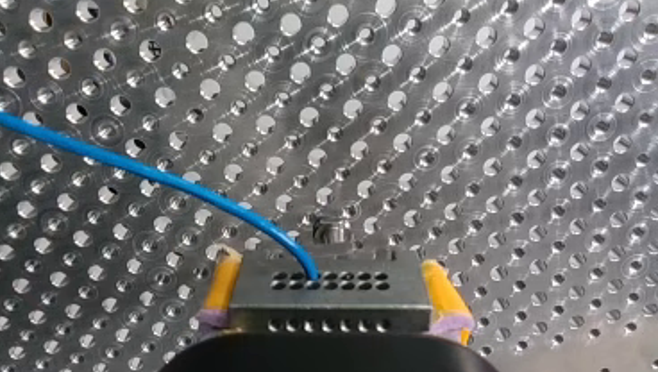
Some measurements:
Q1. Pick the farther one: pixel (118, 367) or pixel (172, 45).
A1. pixel (118, 367)

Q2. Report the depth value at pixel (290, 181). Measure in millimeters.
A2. 255

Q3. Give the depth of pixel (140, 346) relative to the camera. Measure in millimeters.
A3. 290

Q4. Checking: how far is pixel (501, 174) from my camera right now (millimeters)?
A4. 257

